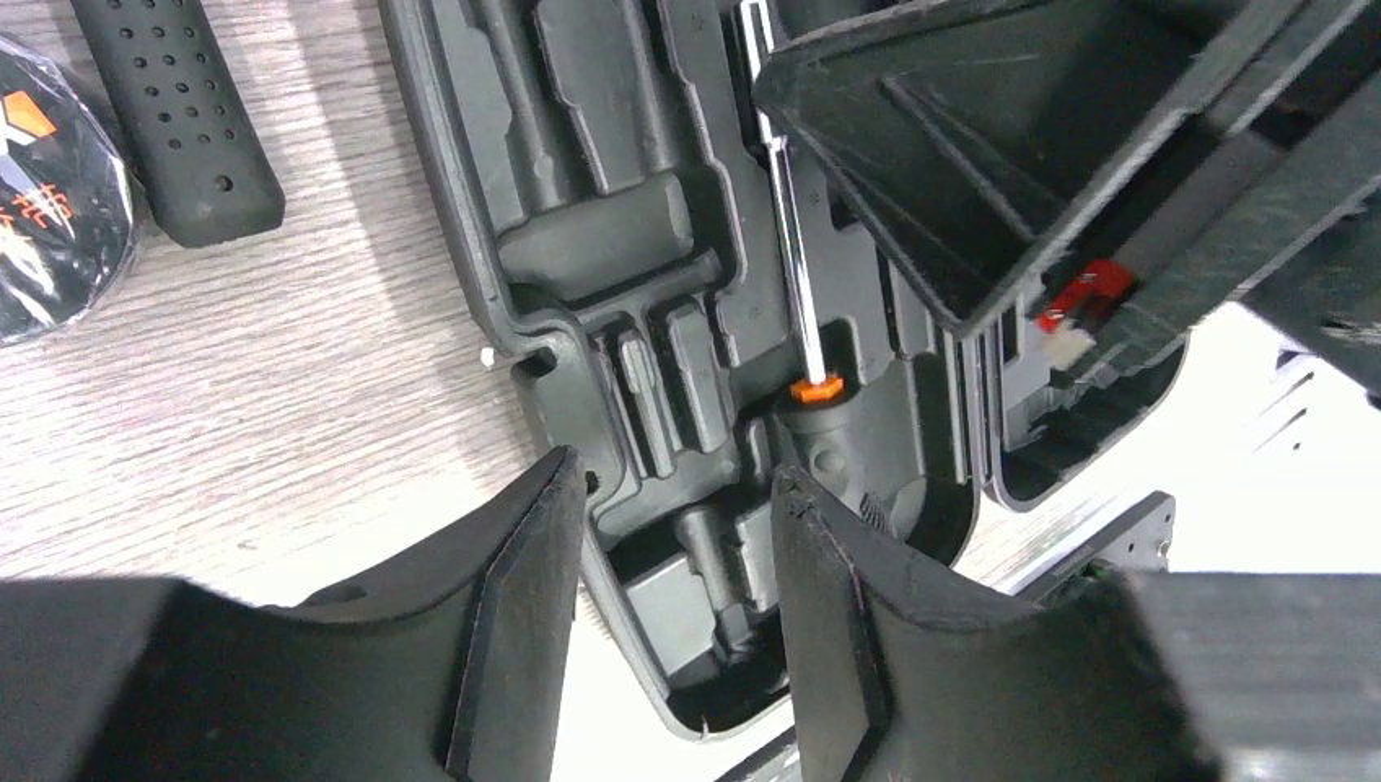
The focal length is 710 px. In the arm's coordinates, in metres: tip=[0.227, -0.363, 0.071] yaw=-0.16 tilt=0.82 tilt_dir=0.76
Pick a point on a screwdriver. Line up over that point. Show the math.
Screwdriver: at (818, 386)
Going straight down, the gripper lands at: (617, 445)
Offset right in the picture ≈ 0.070 m
Offset up in the picture ≈ 0.004 m
Picture right, in the arm's axes = (cos(yaw), sin(yaw)) = (cos(-0.16), sin(-0.16)) = (0.987, -0.159)
Picture up, in the arm's axes = (-sin(yaw), cos(yaw)) = (0.159, 0.987)
Move = offset right × picture right + offset up × picture up = 0.070 × (0.987, -0.159) + 0.004 × (0.159, 0.987) = (0.070, -0.007) m
Goal = tip + move = (0.227, -0.363) + (0.070, -0.007) = (0.297, -0.370) m
Length of the move = √(0.070² + (-0.007)²) = 0.070 m
Lined up before the move (within 0.02 m)? 0.070 ≥ 0.02, so no
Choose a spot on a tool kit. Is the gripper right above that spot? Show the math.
Tool kit: at (645, 228)
Going straight down, the gripper lands at: (617, 445)
Offset right in the picture ≈ 0.017 m
Offset up in the picture ≈ 0.051 m
Picture right, in the arm's axes = (cos(yaw), sin(yaw)) = (cos(-0.16), sin(-0.16)) = (0.987, -0.159)
Picture up, in the arm's axes = (-sin(yaw), cos(yaw)) = (0.159, 0.987)
Move = offset right × picture right + offset up × picture up = 0.017 × (0.987, -0.159) + 0.051 × (0.159, 0.987) = (0.025, 0.048) m
Goal = tip + move = (0.227, -0.363) + (0.025, 0.048) = (0.252, -0.315) m
Length of the move = √(0.025² + 0.048²) = 0.054 m
Lined up (within 0.02 m)? 0.054 ≥ 0.02, so no
